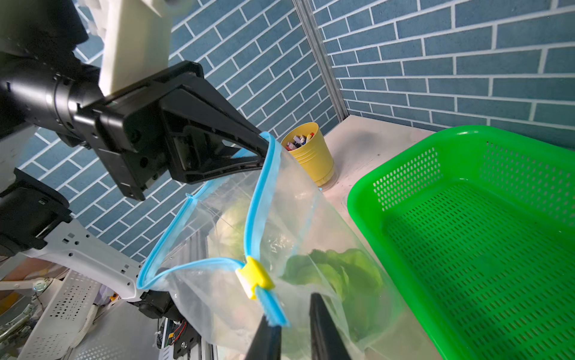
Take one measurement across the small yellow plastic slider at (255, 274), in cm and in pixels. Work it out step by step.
True size ≈ 1.2 cm
Endpoints: (241, 283), (264, 269)
Size in the image = sqrt((264 - 241)^2 + (283 - 269)^2) = 27 px
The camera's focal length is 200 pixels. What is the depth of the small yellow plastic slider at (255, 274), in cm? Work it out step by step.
Depth = focal length * true size / size in the image = 200 * 1.2 / 27 = 8.9 cm
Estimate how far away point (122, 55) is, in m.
0.116
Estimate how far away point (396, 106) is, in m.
0.596
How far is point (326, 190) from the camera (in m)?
0.581
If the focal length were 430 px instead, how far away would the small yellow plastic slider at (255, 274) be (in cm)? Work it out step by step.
Depth = focal length * true size / size in the image = 430 * 1.2 / 27 = 19.1 cm
